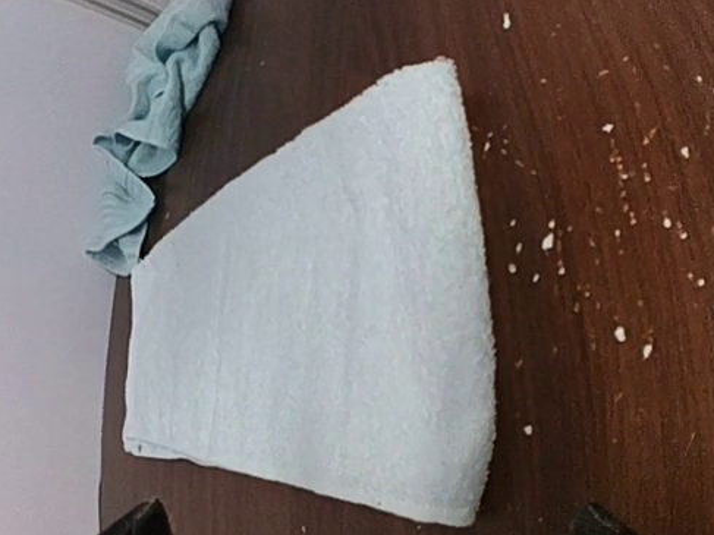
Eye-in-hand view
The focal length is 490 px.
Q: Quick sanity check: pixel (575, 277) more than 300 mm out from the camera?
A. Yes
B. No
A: B
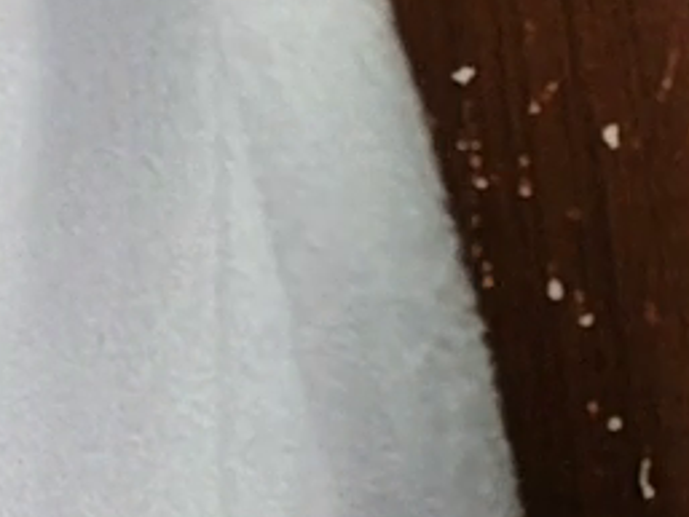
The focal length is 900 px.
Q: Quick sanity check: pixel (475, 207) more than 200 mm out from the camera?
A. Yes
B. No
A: B
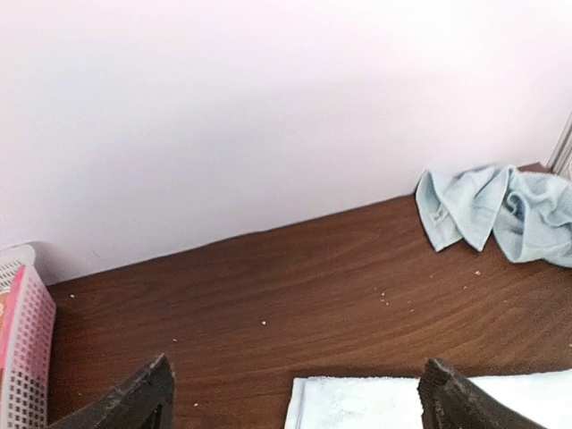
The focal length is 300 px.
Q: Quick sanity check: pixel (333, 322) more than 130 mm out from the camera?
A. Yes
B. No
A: A
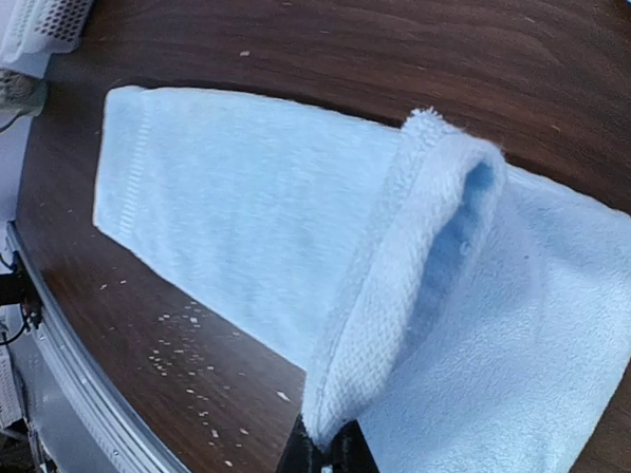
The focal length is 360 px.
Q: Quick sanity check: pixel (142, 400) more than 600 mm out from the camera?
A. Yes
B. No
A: B
